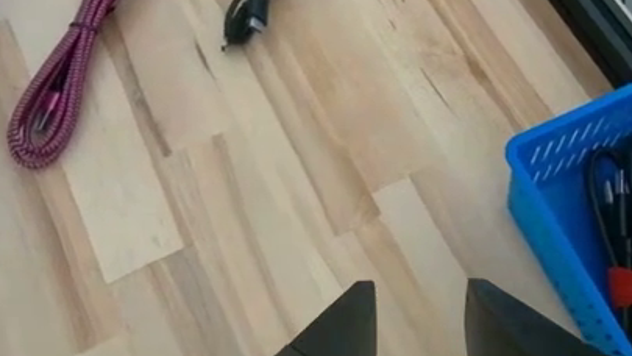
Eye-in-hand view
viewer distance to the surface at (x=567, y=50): 28.9 centimeters
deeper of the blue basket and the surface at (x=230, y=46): the surface at (x=230, y=46)
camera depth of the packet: not found
